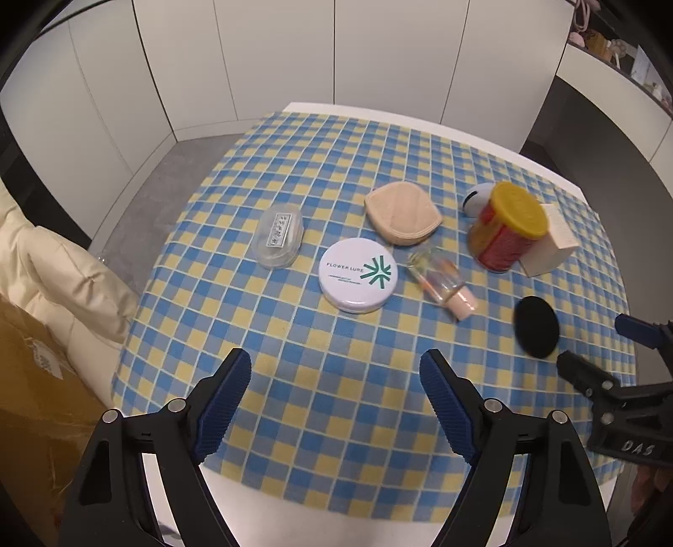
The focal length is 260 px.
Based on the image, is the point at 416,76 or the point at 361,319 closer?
the point at 361,319

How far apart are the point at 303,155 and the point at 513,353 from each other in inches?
11.25

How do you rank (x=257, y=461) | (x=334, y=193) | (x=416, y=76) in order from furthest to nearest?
(x=416, y=76) > (x=334, y=193) > (x=257, y=461)

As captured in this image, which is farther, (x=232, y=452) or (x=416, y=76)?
(x=416, y=76)

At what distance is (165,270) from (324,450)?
194 millimetres

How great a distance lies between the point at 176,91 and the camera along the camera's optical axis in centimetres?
80.8

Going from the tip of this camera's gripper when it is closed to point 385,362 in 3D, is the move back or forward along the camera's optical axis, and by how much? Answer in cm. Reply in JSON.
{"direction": "forward", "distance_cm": 3.6}

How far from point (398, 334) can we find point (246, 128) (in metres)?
1.27

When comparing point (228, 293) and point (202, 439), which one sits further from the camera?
point (228, 293)

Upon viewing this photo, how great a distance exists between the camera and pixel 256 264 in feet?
0.65

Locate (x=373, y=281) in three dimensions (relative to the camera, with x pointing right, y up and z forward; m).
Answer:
(0.027, 0.002, 0.175)

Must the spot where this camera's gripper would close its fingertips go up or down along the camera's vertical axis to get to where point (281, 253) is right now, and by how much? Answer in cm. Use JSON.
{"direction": "up", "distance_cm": 5.7}

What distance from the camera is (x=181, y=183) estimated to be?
3.003 ft

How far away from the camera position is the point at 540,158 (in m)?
1.11

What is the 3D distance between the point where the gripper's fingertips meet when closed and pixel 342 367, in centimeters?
4.0

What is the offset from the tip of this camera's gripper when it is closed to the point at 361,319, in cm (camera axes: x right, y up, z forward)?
(1.9, 1.0, 5.0)

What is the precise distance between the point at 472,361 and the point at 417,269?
82 millimetres

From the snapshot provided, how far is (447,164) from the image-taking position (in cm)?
26.6

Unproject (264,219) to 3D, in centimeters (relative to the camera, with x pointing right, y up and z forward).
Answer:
(-5.7, 5.3, 20.1)

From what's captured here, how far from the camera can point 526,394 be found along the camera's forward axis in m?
0.15

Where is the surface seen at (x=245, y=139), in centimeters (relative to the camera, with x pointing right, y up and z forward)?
(-11.9, 19.2, 28.8)

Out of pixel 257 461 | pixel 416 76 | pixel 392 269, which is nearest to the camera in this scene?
pixel 257 461

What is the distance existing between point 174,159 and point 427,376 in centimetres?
140.8

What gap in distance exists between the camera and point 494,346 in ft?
0.56

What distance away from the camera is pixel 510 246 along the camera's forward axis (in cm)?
16.6

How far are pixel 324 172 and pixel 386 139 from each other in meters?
0.11

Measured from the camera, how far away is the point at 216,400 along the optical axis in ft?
0.24
